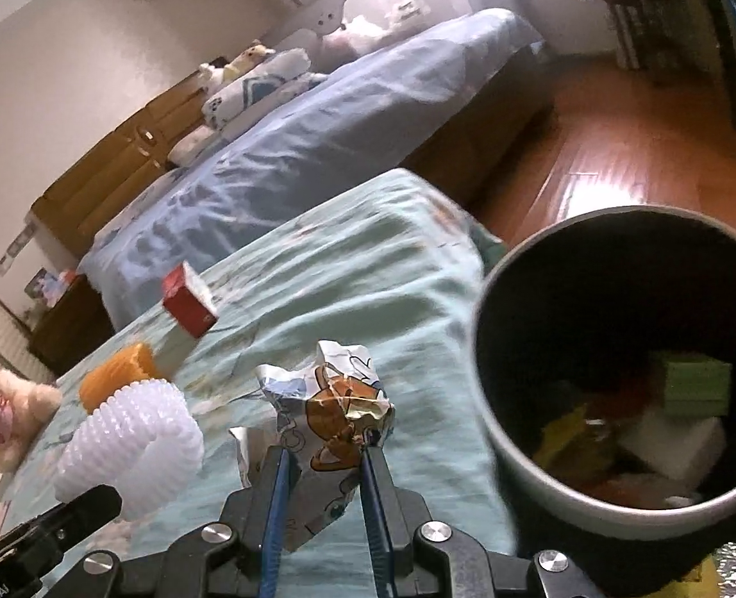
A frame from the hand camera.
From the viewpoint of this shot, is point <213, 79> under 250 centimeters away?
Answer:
yes
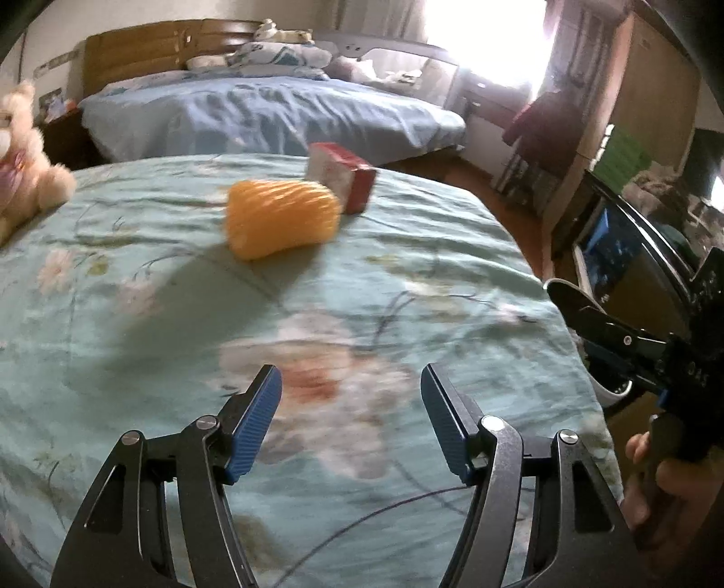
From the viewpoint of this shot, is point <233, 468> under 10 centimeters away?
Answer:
yes
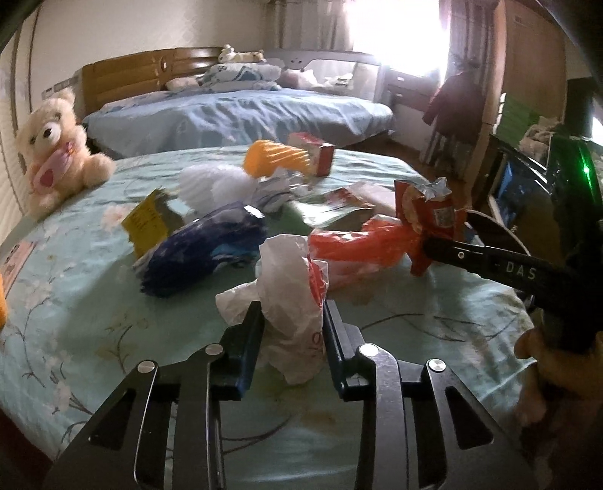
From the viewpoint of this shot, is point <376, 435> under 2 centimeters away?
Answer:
no
